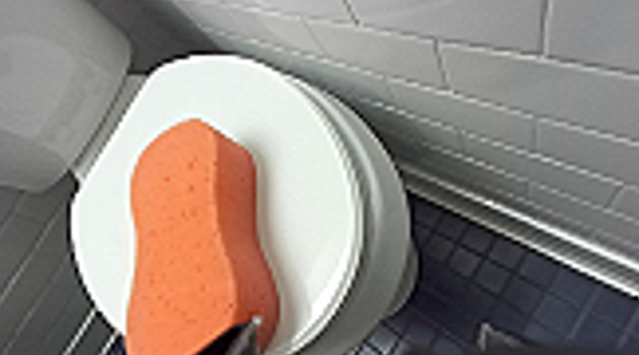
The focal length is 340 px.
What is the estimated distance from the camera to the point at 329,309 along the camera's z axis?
0.275 meters

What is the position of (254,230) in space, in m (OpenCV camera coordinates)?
(-0.063, 0.051, 0.329)

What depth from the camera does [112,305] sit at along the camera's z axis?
393mm

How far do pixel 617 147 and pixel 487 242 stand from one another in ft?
1.338

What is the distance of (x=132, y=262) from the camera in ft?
1.329

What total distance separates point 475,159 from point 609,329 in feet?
1.144

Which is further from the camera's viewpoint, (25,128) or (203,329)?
(25,128)

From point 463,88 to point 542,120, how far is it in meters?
0.072

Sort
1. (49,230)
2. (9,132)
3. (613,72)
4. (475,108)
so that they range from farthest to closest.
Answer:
(49,230)
(9,132)
(475,108)
(613,72)

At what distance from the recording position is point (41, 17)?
20.04 inches

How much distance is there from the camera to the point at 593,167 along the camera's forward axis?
0.332 m

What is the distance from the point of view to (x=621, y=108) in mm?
246

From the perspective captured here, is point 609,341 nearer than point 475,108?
No

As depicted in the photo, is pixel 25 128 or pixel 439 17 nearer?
pixel 439 17

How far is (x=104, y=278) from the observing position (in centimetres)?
41.6

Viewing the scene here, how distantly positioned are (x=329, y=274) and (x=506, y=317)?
47.0 centimetres

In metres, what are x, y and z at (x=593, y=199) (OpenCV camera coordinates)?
(0.302, 0.024, 0.388)

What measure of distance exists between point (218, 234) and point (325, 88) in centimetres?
33.5

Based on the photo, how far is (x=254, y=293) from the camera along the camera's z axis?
0.269 meters

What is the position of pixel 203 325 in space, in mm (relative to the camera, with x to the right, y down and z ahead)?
(-86, 109, 247)

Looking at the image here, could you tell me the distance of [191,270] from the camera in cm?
27.2

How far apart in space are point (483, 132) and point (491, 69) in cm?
11.9

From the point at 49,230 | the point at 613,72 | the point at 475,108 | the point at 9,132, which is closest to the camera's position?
the point at 613,72
